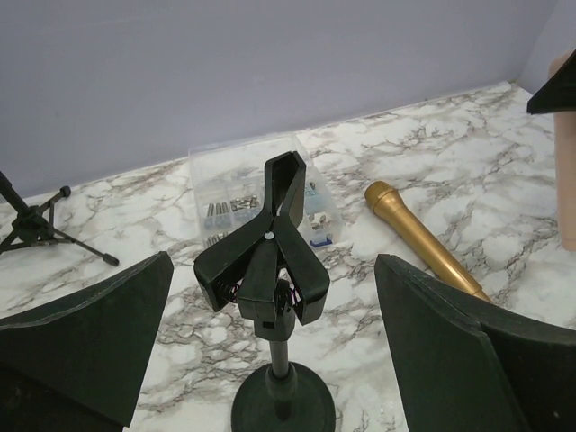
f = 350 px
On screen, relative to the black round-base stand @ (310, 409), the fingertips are higher.
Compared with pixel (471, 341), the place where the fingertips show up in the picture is higher.
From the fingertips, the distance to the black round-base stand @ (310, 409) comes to 27.9 cm.
